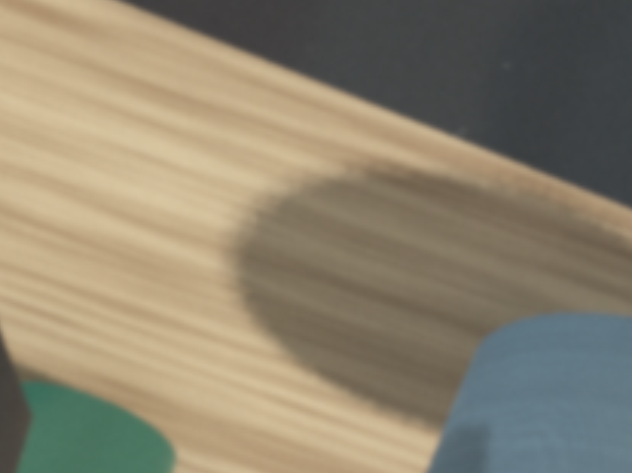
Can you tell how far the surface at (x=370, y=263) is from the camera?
225 mm
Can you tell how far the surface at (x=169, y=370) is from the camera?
291 mm
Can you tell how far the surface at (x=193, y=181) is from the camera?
220 mm
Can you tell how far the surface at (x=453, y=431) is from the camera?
220 mm
